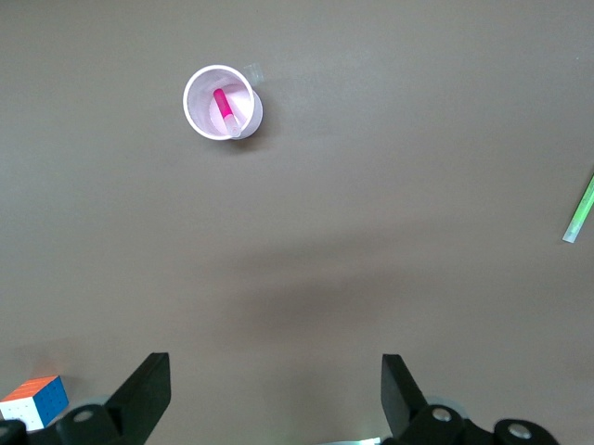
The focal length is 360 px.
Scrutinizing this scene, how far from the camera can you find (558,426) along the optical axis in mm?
619

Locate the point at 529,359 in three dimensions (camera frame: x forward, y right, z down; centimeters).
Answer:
(59.7, 38.5, 22.3)

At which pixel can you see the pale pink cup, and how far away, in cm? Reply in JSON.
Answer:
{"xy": [199, 108], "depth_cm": 49.0}

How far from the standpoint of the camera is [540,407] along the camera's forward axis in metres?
0.613

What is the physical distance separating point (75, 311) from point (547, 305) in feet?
2.582

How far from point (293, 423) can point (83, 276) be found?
44.3 cm

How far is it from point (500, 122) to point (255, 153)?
367mm

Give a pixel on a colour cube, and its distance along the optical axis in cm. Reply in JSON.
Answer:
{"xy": [35, 401], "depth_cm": 58.7}

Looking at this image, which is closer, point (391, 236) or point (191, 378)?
point (391, 236)

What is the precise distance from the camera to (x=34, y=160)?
1.851 feet

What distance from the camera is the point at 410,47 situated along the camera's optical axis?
51.2 cm

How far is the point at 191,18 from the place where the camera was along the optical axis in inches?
20.29

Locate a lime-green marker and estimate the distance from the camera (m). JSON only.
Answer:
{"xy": [579, 208], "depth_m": 0.543}

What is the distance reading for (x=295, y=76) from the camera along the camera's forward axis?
526mm

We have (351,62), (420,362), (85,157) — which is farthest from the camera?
(420,362)

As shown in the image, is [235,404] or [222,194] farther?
[235,404]

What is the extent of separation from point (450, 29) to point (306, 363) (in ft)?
1.851

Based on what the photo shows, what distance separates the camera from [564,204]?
0.547 m

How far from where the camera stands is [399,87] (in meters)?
0.523

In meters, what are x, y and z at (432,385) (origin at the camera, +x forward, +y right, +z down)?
(0.613, 0.227, 0.273)
